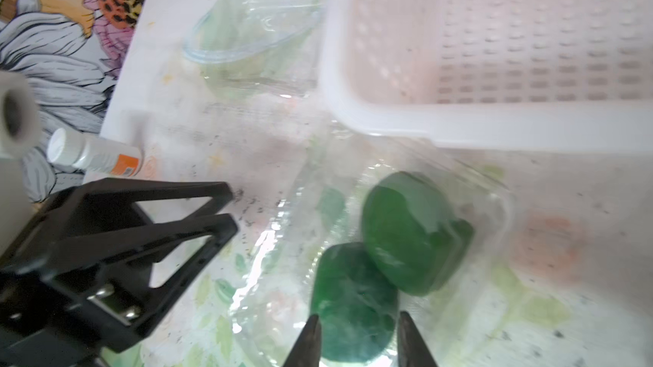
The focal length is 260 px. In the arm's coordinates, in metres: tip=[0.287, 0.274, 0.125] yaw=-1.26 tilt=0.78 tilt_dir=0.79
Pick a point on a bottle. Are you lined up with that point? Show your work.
Bottle: pixel (77, 149)
Spot straight below the gripper: (403, 289)
Gap right in the image ≈ -0.384 m
Gap up in the image ≈ 0.120 m
Image right, in the arm's axes = (cos(yaw), sin(yaw)) = (cos(-1.26), sin(-1.26)) = (0.306, -0.952)
Image up, in the arm's axes = (-sin(yaw), cos(yaw)) = (0.952, 0.306)
Move = gap right × image right + gap up × image up = -0.384 × (0.306, -0.952) + 0.120 × (0.952, 0.306) = (-0.003, 0.402) m
Goal = tip + move = (0.287, 0.274) + (-0.003, 0.402) = (0.284, 0.676) m
Distance to move = √((-0.003)² + 0.402²) = 0.402 m
Lined up (within 0.02 m)? 0.402 ≥ 0.02, so no
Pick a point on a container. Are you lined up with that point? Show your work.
Container: pixel (559, 45)
Spot straight below the gripper: (403, 289)
Gap right in the image ≈ 0.107 m
Gap up in the image ≈ 0.155 m
Image right, in the arm's axes = (cos(yaw), sin(yaw)) = (cos(-1.26), sin(-1.26)) = (0.306, -0.952)
Image up, in the arm's axes = (-sin(yaw), cos(yaw)) = (0.952, 0.306)
Move = gap right × image right + gap up × image up = 0.107 × (0.306, -0.952) + 0.155 × (0.952, 0.306) = (0.180, -0.054) m
Goal = tip + move = (0.287, 0.274) + (0.180, -0.054) = (0.467, 0.220) m
Distance to move = √(0.180² + (-0.054)²) = 0.188 m
Lined up (within 0.02 m)? 0.188 ≥ 0.02, so no
